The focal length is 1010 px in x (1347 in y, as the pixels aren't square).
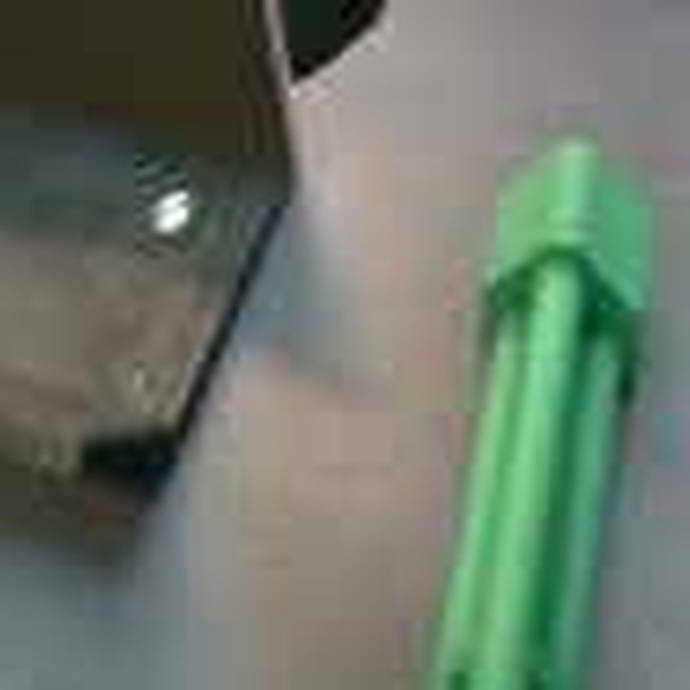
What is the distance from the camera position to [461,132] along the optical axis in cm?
30.2

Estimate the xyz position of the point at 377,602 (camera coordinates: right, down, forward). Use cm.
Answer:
(0.8, 4.5, 23.1)

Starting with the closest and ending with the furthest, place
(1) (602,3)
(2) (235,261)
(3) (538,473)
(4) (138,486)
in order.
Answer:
(3) (538,473), (4) (138,486), (2) (235,261), (1) (602,3)

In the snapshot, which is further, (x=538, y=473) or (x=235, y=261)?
(x=235, y=261)

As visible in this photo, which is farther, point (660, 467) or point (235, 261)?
point (235, 261)

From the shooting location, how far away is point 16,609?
0.800 ft

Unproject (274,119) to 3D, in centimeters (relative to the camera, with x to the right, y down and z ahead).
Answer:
(-1.8, -4.6, 28.4)

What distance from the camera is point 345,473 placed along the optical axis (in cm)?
24.9

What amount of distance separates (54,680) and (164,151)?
0.12 m

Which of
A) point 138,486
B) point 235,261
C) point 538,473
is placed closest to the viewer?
point 538,473

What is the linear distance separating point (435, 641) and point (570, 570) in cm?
3.4

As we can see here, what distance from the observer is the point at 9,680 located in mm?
235

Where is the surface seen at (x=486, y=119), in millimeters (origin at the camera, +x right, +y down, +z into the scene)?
(43, -51, 303)

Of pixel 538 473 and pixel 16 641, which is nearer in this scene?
pixel 538 473

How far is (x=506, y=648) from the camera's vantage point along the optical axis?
18.8 cm

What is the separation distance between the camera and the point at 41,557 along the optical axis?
0.25 m

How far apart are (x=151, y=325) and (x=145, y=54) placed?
5.8 cm

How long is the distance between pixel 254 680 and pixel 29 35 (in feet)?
0.52

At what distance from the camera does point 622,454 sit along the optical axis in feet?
0.79

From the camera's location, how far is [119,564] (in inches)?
9.67

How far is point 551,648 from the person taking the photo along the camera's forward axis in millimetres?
203

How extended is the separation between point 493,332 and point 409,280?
0.111 ft

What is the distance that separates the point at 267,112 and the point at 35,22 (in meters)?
0.07
